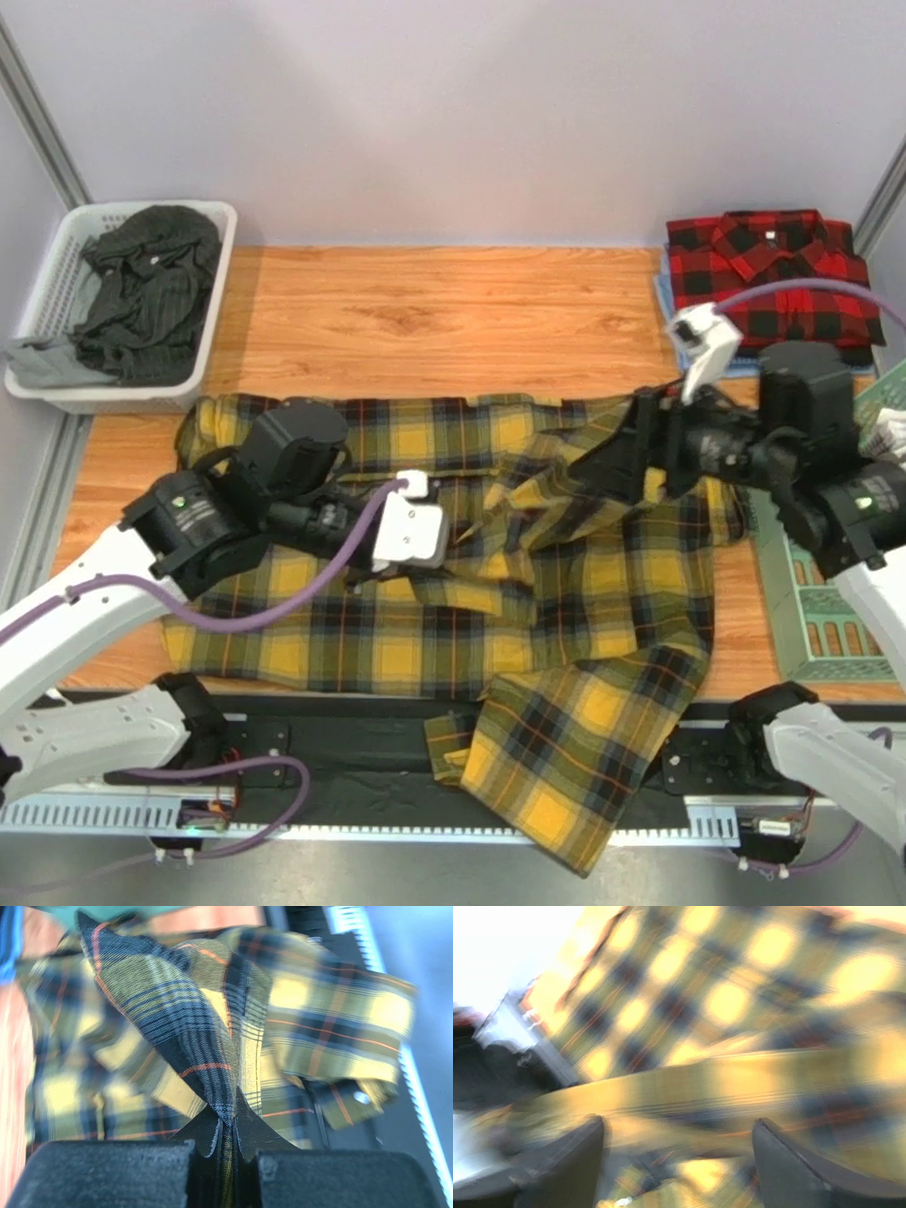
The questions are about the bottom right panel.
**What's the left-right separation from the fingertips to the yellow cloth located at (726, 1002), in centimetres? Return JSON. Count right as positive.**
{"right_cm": 6.6}

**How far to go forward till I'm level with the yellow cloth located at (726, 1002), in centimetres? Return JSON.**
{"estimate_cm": 31.0}

